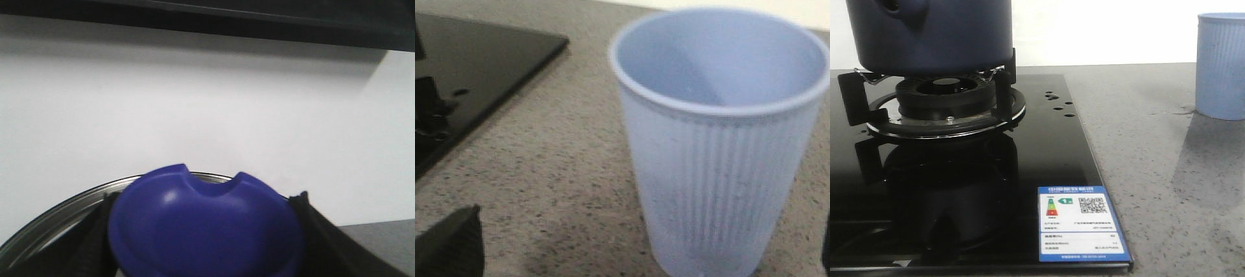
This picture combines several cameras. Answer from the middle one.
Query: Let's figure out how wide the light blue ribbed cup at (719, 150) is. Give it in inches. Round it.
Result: 3 inches
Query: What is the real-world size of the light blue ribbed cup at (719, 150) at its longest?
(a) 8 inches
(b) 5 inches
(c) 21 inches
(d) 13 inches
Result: b
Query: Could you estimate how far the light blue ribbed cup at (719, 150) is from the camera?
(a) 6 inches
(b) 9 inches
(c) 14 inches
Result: a
